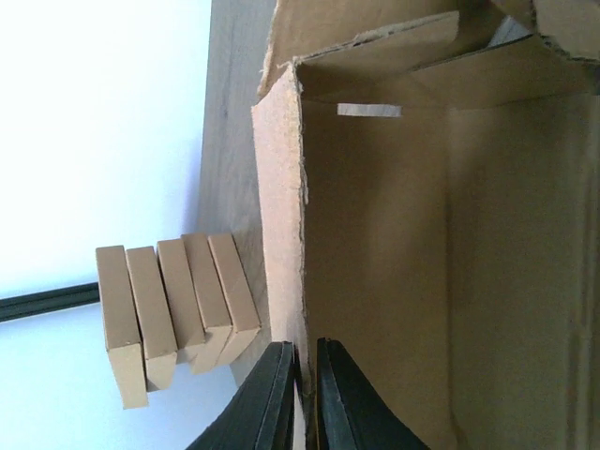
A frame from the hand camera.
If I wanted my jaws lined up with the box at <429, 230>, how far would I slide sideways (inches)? 2.0 inches right
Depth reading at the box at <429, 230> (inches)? 5.9 inches
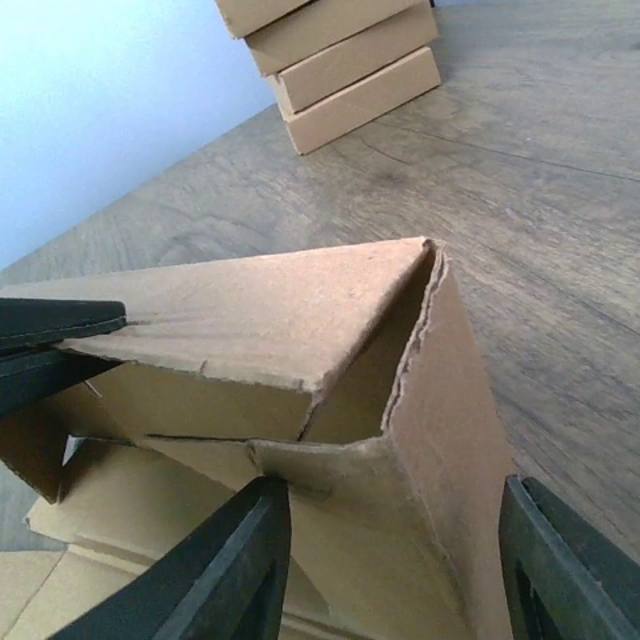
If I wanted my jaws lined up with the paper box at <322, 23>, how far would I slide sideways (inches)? 2.1 inches left
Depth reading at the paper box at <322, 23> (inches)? 15.2 inches
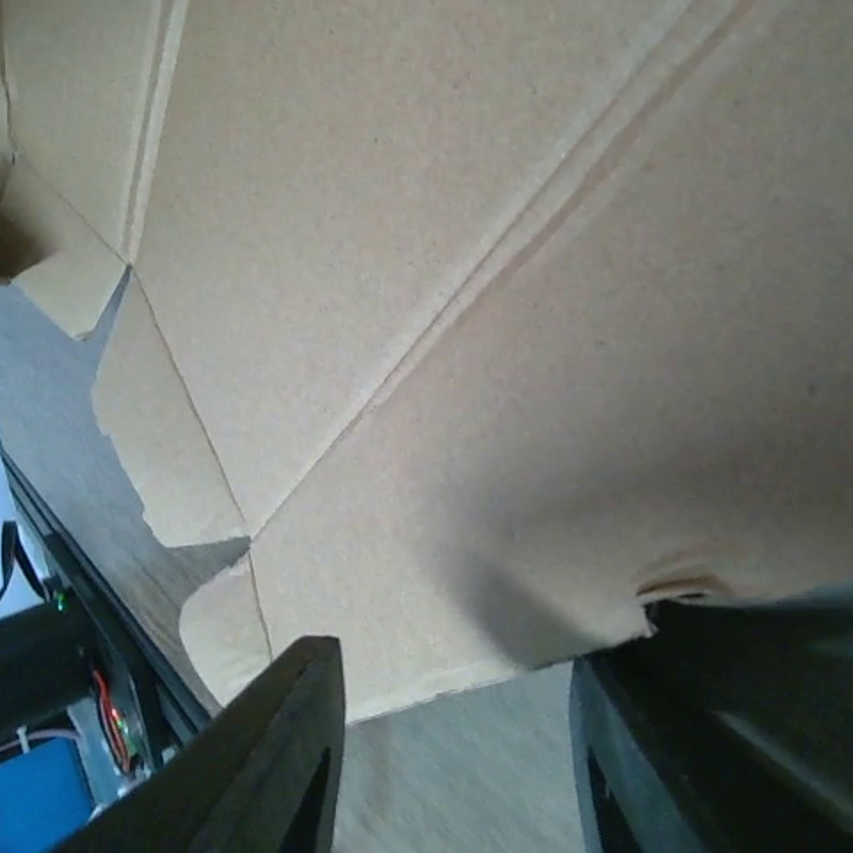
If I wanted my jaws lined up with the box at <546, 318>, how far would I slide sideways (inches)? 0.4 inches right
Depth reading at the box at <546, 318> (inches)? 3.4 inches
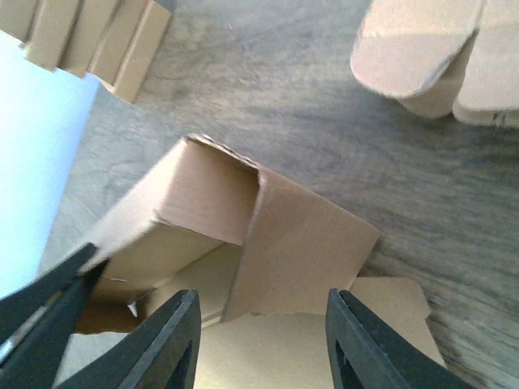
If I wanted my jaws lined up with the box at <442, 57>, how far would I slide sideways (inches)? 3.2 inches right
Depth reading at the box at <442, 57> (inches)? 5.6 inches
